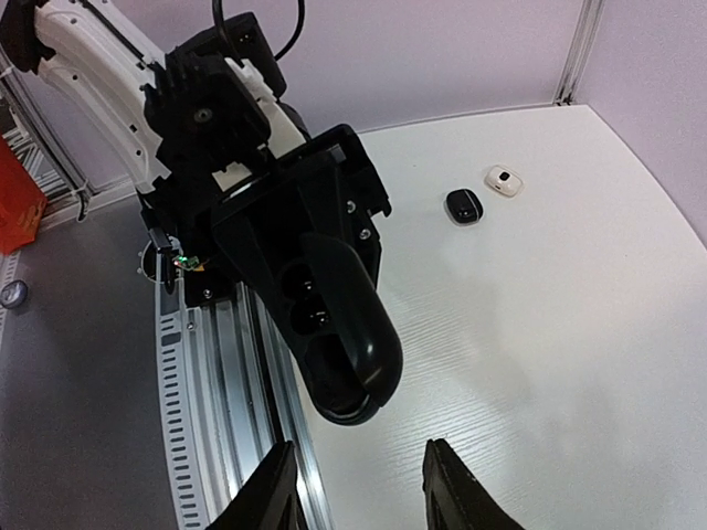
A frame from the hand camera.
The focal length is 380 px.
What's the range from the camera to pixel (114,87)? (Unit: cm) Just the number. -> 25.2
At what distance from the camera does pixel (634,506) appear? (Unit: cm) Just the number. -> 28.4
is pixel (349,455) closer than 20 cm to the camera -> no
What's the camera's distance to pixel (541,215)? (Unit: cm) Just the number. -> 50.3
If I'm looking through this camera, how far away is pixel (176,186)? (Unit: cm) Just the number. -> 36.3
